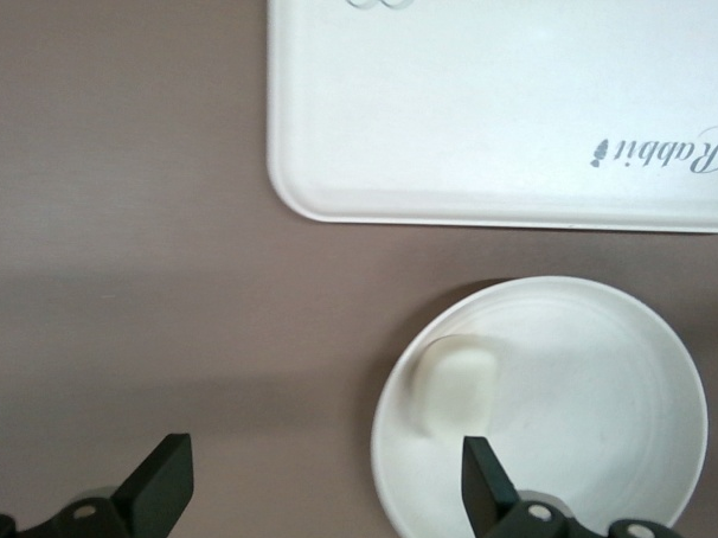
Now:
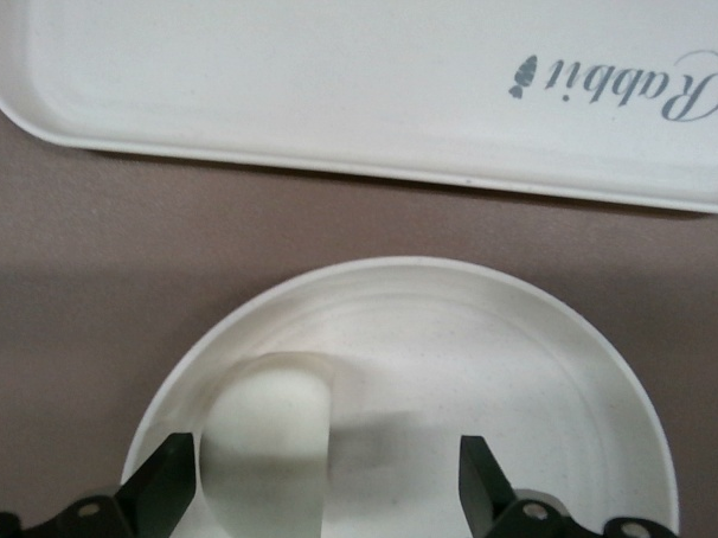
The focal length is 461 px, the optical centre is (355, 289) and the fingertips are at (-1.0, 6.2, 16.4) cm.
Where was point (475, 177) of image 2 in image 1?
[573, 222]
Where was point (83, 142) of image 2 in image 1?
[333, 218]
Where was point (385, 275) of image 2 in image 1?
[522, 287]
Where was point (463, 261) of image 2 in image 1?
[570, 276]
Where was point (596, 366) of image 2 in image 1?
[653, 333]
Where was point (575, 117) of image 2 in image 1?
[634, 176]
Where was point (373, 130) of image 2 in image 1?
[506, 196]
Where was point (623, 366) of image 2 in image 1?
[671, 333]
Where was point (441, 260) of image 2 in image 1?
[557, 276]
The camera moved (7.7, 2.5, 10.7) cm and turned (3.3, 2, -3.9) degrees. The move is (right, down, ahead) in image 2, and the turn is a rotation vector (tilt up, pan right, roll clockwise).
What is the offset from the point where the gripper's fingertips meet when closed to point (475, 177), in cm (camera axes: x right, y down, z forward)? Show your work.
Match in image 1: (573, 222)
Lens distortion: small
With the camera's turn undone = (573, 222) rotated by (-3.3, -2, 3.9) degrees = (556, 264)
Disparity in y = 264 - 177 = 87 px
Pixels from centre = 264 - 289 = -25 px
Depth = (focal length * move down - pixels from centre * move ahead) / disparity = (461 * 2.5 - (-25) * 10.7) / 87 = (1152.5 - (-267.5)) / 87 = 1420 / 87 = 16.3 cm
Right of the camera = (x - centre x) * depth / focal length = (475 - 355) * 16.3 / 461 = 4.2 cm
Down from the camera = (y - centre y) * depth / focal length = (177 - 289) * 16.3 / 461 = -4.0 cm
From the fingertips = (right, down, depth) - fingertips = (4.2, -4.0, 16.3) - (-1.0, 6.2, 16.4) = (5.2, -10.2, -0.1) cm
Between the fingers? no
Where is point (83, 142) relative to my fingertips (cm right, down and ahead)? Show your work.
Match in image 1: (333, 218)
Lens distortion: small
With the camera's turn undone = (333, 218) rotated by (-3.3, -2, 3.9) degrees = (321, 243)
Disparity in x = 321 - 83 = 238 px
Pixels from centre = 321 - 355 = -34 px
Depth = (focal length * move right - pixels from centre * move ahead) / disparity = (461 * 7.7 - (-34) * 10.7) / 238 = (3549.7 - (-363.8)) / 238 = 3913.5 / 238 = 16.4 cm
Right of the camera = (x - centre x) * depth / focal length = (83 - 355) * 16.4 / 461 = -9.7 cm
Down from the camera = (y - centre y) * depth / focal length = (142 - 289) * 16.4 / 461 = -5.2 cm
From the fingertips = (right, down, depth) - fingertips = (-9.7, -5.2, 16.4) - (-1.0, 6.2, 16.4) = (-8.7, -11.4, 0.0) cm
Between the fingers? no
